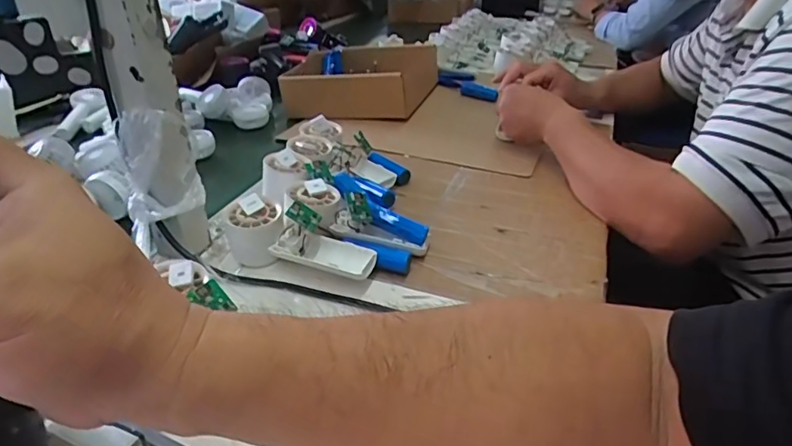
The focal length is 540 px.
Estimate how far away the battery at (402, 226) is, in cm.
56.4
